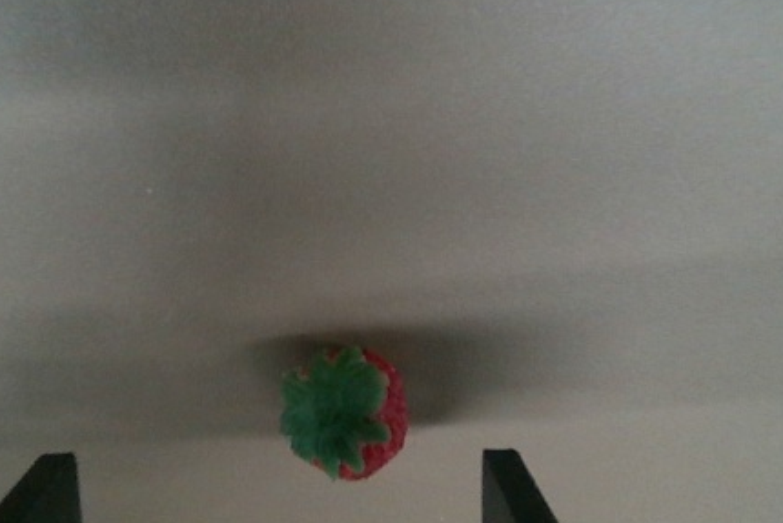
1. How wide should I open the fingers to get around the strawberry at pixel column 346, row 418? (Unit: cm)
3.2 cm wide.
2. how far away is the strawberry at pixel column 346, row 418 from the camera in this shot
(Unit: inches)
6.9 in.
